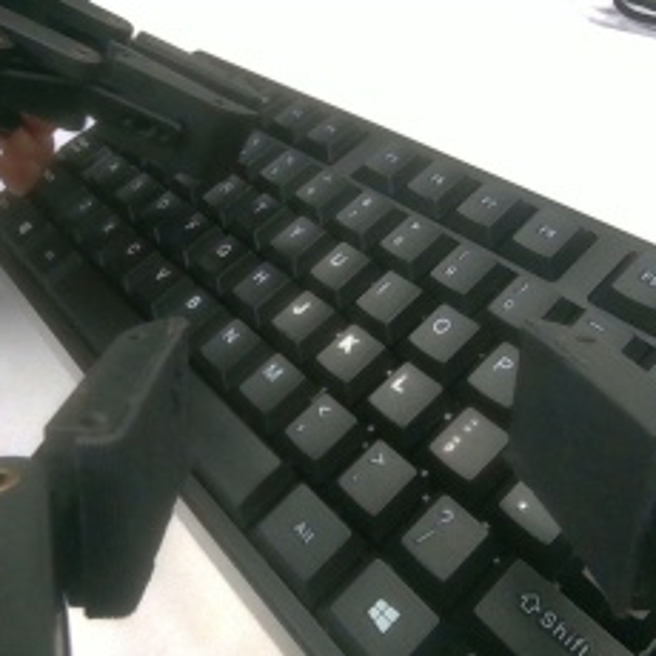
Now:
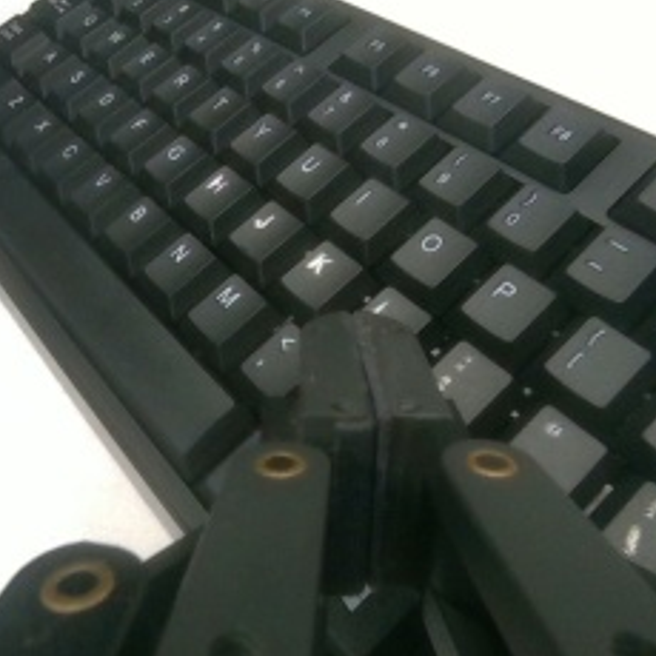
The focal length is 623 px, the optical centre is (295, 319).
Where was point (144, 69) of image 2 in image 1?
[194, 178]
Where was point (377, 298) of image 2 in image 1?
[398, 372]
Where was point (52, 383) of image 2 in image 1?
hidden
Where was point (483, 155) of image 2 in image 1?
[483, 250]
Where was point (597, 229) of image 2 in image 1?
[579, 312]
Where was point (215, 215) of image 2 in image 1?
[259, 303]
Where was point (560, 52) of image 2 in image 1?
[550, 156]
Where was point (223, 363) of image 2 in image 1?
[269, 428]
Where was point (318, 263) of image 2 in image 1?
[347, 343]
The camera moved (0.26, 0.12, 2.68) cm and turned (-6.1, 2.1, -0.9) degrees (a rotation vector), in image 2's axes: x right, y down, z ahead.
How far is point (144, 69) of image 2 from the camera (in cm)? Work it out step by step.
In image 1: (194, 178)
Lens distortion: small
Corrected for the turn = (194, 178) rotated by (6.1, -2.1, 0.9) degrees = (170, 103)
Parallax in y = 103 − 69 = 34 px
Pixels from centre = 103 − 319 = -216 px
Depth = (focal length × move down − pixels from centre × move ahead) / parallax = (623 × 0.12 − (-216) × 2.68) / 34 = (74.76 − (-578.88)) / 34 = 653.64 / 34 = 19.2 cm
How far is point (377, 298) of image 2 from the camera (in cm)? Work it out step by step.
In image 1: (398, 372)
Lens distortion: small
Corrected for the turn = (398, 372) rotated by (6.1, -2.1, 0.9) degrees = (374, 307)
Parallax in y = 307 − 298 = 9 px, too small to triangulate
Estimated depth ≈ 12.6 cm
